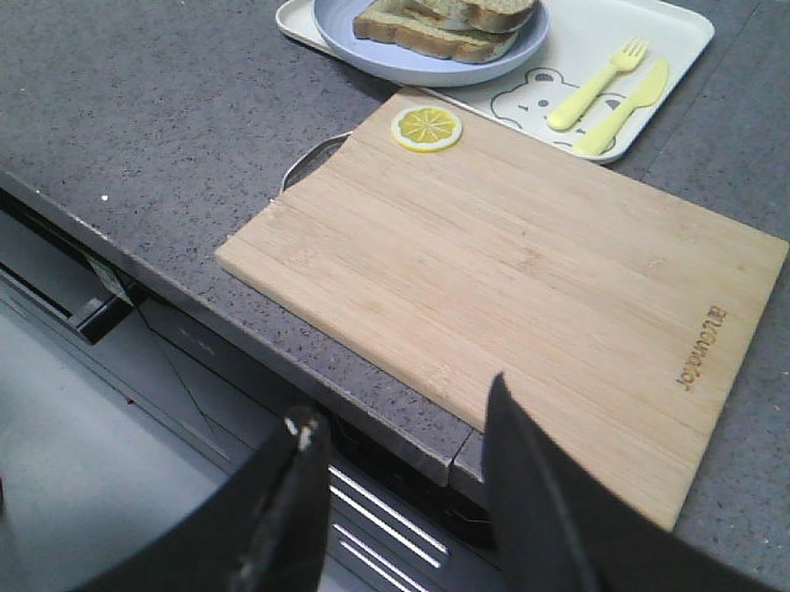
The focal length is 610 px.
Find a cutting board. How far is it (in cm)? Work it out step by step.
Location: (495, 253)
Opposite edges: (279, 197), (729, 386)
Size in pixels = sqrt((729 - 279)^2 + (386 - 197)^2) = 488 px
Actual size: about 32.6 cm
Depth = focal length * actual size / size in pixels = 610 * 32.6 / 488 = 40.8 cm
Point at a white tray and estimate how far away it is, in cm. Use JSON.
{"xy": [590, 27], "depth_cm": 62.0}
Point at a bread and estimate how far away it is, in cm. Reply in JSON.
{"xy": [385, 24], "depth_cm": 56.8}
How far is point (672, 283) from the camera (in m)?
0.409
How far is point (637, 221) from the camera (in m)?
0.442
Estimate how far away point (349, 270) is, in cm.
41.7
